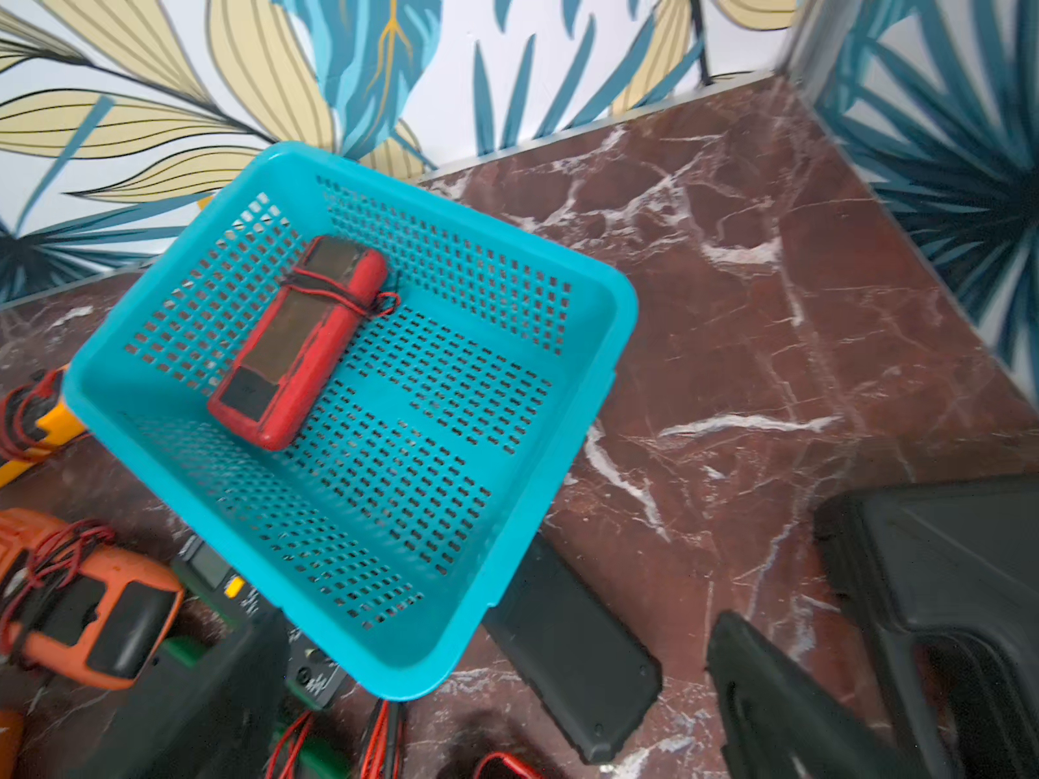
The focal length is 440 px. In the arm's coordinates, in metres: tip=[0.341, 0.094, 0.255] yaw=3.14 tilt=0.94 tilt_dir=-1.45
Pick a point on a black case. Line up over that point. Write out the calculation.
Black case: pixel (589, 669)
Where the gripper would land: (545, 625)
Offset right in the picture ≈ 0.025 m
Offset up in the picture ≈ -0.021 m
Picture right, in the arm's axes = (cos(yaw), sin(yaw)) = (cos(3.14), sin(3.14)) = (-1.000, 0.002)
Picture up, in the arm's axes = (-sin(yaw), cos(yaw)) = (-0.002, -1.000)
Move = offset right · picture right + offset up · picture up = 0.025 · (-1.000, 0.002) + (-0.021) · (-0.002, -1.000) = (-0.025, 0.021) m
Target = tip + move = (0.341, 0.094) + (-0.025, 0.021) = (0.316, 0.115) m
Length of the move = √((-0.025)² + 0.021²) = 0.033 m
Already lined up (within 0.02 m)? 0.033 ≥ 0.02, so no
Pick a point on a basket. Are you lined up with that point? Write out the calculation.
Basket: pixel (378, 526)
Where the gripper would land: (545, 625)
Offset right in the picture ≈ -0.132 m
Offset up in the picture ≈ 0.066 m
Picture right, in the arm's axes = (cos(yaw), sin(yaw)) = (cos(3.14), sin(3.14)) = (-1.000, 0.002)
Picture up, in the arm's axes = (-sin(yaw), cos(yaw)) = (-0.002, -1.000)
Move = offset right · picture right + offset up · picture up = -0.132 · (-1.000, 0.002) + 0.066 · (-0.002, -1.000) = (0.132, -0.066) m
Target = tip + move = (0.341, 0.094) + (0.132, -0.066) = (0.473, 0.028) m
Length of the move = √(0.132² + (-0.066)²) = 0.148 m
Lined up (within 0.02 m)? 0.148 ≥ 0.02, so no
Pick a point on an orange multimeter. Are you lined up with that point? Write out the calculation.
Orange multimeter: pixel (83, 602)
Where the gripper would land: (545, 625)
Offset right in the picture ≈ -0.338 m
Offset up in the picture ≈ 0.012 m
Picture right, in the arm's axes = (cos(yaw), sin(yaw)) = (cos(3.14), sin(3.14)) = (-1.000, 0.002)
Picture up, in the arm's axes = (-sin(yaw), cos(yaw)) = (-0.002, -1.000)
Move = offset right · picture right + offset up · picture up = -0.338 · (-1.000, 0.002) + 0.012 · (-0.002, -1.000) = (0.338, -0.013) m
Target = tip + move = (0.341, 0.094) + (0.338, -0.013) = (0.679, 0.081) m
Length of the move = √(0.338² + (-0.013)²) = 0.338 m
Lined up (within 0.02 m)? 0.338 ≥ 0.02, so no
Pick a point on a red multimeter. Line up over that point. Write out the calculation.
Red multimeter: pixel (330, 293)
Where the gripper would land: (545, 625)
Offset right in the picture ≈ -0.171 m
Offset up in the picture ≈ 0.237 m
Picture right, in the arm's axes = (cos(yaw), sin(yaw)) = (cos(3.14), sin(3.14)) = (-1.000, 0.002)
Picture up, in the arm's axes = (-sin(yaw), cos(yaw)) = (-0.002, -1.000)
Move = offset right · picture right + offset up · picture up = -0.171 · (-1.000, 0.002) + 0.237 · (-0.002, -1.000) = (0.171, -0.237) m
Target = tip + move = (0.341, 0.094) + (0.171, -0.237) = (0.512, -0.143) m
Length of the move = √(0.171² + (-0.237)²) = 0.292 m
Already lined up (within 0.02 m)? 0.292 ≥ 0.02, so no
